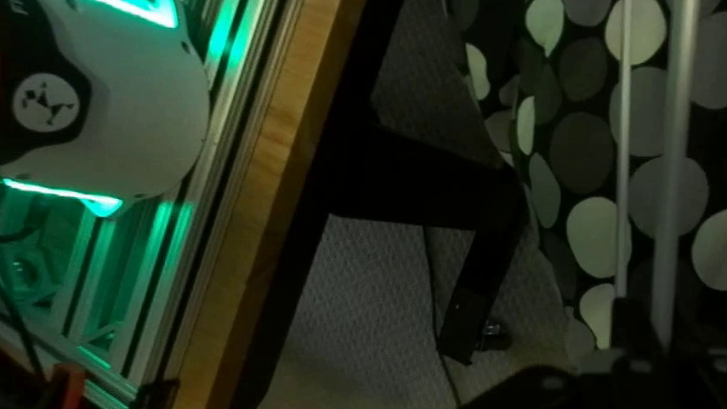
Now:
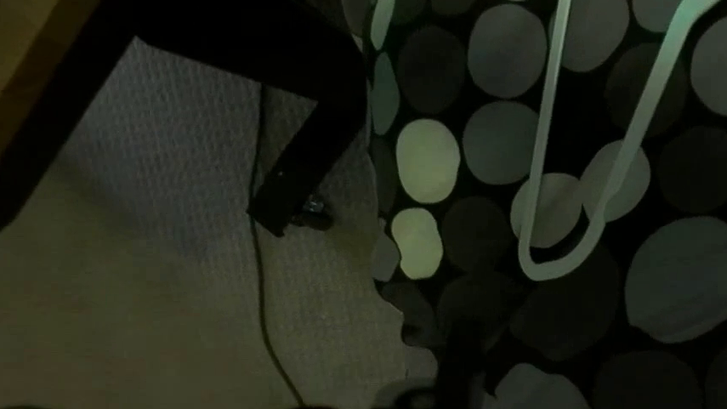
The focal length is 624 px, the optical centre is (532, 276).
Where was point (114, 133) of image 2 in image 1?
[318, 311]
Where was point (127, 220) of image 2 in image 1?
[340, 383]
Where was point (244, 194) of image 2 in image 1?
[430, 334]
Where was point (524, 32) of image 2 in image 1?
[659, 91]
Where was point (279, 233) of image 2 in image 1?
[467, 362]
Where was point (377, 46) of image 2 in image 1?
[527, 150]
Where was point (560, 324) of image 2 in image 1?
out of view
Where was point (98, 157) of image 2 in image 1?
[309, 335]
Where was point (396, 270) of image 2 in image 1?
[593, 352]
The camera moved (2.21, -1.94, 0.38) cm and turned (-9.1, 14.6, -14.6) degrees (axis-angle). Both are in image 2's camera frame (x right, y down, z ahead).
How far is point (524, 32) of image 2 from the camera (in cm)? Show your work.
Same point in image 1: (659, 91)
Lens distortion: small
Corrected for the turn = (659, 91) rotated by (9.1, -14.6, 14.6) degrees = (559, 5)
Disparity in x = 559 - 524 = 35 px
Pixels from centre = 559 - 532 = 27 px
Depth = (focal length × move right - pixels from centre × move ahead) / disparity = (624 × 2.21 - 27 × 0.38) / 35 = (1379.04 - 10.26) / 35 = 1368.78 / 35 = 39.1 cm
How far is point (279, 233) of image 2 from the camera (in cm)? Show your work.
Same point in image 1: (467, 362)
Lens distortion: small
Corrected for the turn = (467, 362) rotated by (9.1, -14.6, 14.6) degrees = (292, 224)
Disparity in x = 292 - 279 = 13 px
Pixels from centre = 292 - 532 = -240 px
Depth = (focal length × move right - pixels from centre × move ahead) / disparity = (624 × 2.21 - (-240) × 0.38) / 13 = (1379.04 - (-91.2)) / 13 = 1470.24 / 13 = 113.1 cm
